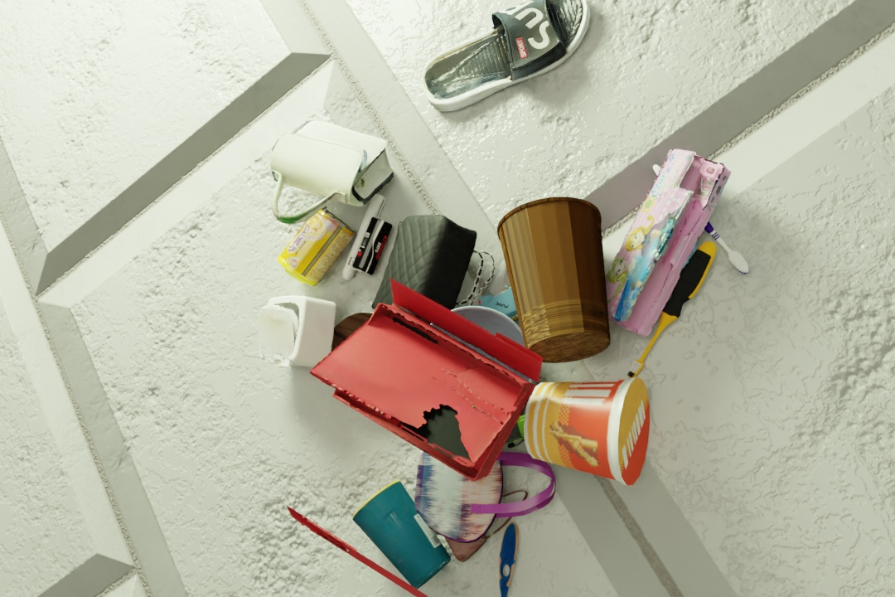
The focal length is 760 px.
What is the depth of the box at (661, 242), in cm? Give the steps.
Opposite edges: (704, 158), (619, 324)
Actual span ≈ 23.0 cm
Apparent span = √((704 - 619)² + (324 - 158)²) = 186 px
Depth = focal length · actual span / apparent span = 760 · 23.0 / 186 = 94.0 cm
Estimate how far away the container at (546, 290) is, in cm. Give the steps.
Opposite edges: (547, 198), (559, 363)
Actual span ≈ 20.1 cm
Apparent span = √((559 - 547)² + (363 - 198)²) = 165 px
Depth = focal length · actual span / apparent span = 760 · 20.1 / 165 = 92.6 cm
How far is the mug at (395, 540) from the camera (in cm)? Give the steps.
Opposite edges: (373, 496), (436, 573)
Actual span ≈ 12.8 cm
Apparent span = √((436 - 373)² + (573 - 496)²) = 99 px
Depth = focal length · actual span / apparent span = 760 · 12.8 / 99 = 98.3 cm
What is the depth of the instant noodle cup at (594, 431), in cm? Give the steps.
Opposite edges: (523, 431), (649, 431)
Actual span ≈ 15.1 cm
Apparent span = 649 - 523 = 126 px
Depth = focal length · actual span / apparent span = 760 · 15.1 / 126 = 91.1 cm
